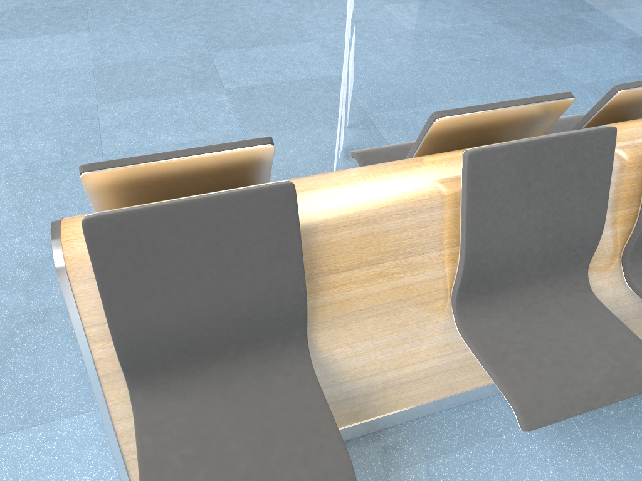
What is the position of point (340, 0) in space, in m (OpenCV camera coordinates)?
(0.15, -1.92, 4.44)

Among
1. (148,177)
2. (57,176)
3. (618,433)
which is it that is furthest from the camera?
(57,176)

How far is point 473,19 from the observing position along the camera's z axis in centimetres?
430

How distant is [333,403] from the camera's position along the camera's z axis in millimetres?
1739

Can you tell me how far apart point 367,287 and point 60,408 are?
1.11 m

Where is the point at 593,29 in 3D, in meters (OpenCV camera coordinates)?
(2.09, -1.63, 4.28)

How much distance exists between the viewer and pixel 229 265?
53.6 inches

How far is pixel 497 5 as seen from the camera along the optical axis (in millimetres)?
4526

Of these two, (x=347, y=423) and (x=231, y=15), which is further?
(x=231, y=15)

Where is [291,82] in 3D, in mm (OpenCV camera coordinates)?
(-186, -984, 3469)

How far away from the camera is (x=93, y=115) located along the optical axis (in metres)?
3.11

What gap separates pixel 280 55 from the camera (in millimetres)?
3727

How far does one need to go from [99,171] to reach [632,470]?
1842mm

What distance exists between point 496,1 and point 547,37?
2.29ft

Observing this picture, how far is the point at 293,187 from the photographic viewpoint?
1343mm

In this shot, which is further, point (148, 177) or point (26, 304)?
point (26, 304)

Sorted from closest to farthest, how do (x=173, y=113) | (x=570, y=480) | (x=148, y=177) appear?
(x=148, y=177), (x=570, y=480), (x=173, y=113)

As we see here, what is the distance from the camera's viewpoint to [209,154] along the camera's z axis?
1419 millimetres

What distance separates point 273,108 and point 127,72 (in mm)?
998

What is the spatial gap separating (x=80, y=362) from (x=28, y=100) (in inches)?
75.5

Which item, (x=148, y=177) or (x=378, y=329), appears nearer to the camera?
(x=148, y=177)

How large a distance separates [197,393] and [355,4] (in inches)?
148

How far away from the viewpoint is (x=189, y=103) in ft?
10.6
